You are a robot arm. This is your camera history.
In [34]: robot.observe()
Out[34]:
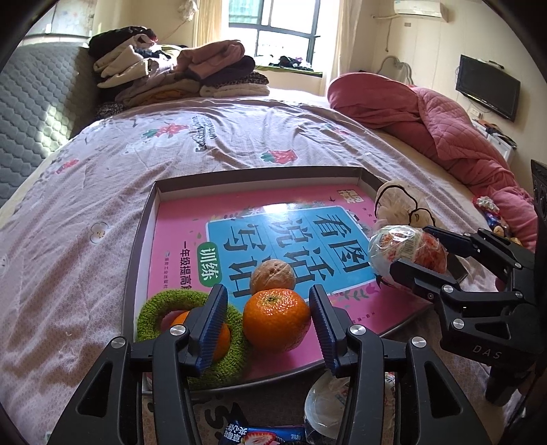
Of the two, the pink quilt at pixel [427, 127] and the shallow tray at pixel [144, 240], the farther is the pink quilt.
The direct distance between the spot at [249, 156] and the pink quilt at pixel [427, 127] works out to 67 centimetres.
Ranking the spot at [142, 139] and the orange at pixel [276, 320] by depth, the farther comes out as the spot at [142, 139].
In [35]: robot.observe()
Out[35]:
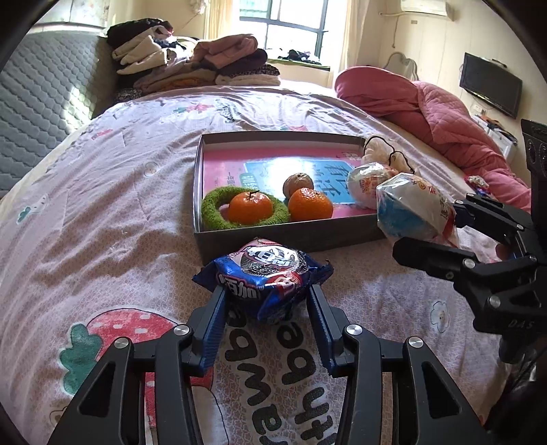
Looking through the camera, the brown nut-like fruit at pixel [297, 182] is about 21 centimetres away.
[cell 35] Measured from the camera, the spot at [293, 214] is 18 centimetres away.
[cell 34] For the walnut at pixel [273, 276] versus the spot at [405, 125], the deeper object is the spot at [405, 125].
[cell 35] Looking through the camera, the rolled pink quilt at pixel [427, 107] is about 57 centimetres away.
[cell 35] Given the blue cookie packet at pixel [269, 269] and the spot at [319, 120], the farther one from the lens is the spot at [319, 120].
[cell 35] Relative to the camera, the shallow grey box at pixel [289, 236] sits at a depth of 16 centimetres.
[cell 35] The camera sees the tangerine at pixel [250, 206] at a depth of 17 centimetres.
